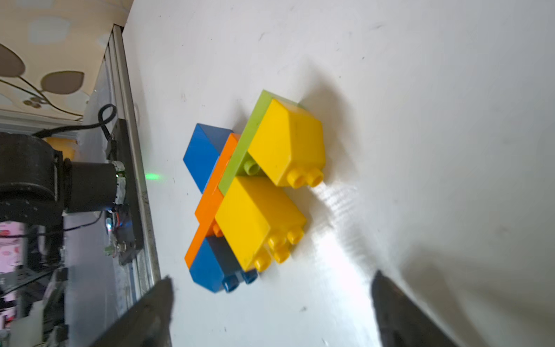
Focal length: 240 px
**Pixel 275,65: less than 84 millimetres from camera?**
no

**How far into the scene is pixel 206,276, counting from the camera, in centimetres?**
15

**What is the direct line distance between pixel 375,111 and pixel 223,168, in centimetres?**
9

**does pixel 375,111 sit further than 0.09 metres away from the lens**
yes

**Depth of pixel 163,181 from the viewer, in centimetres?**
25

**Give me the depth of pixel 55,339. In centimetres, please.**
58

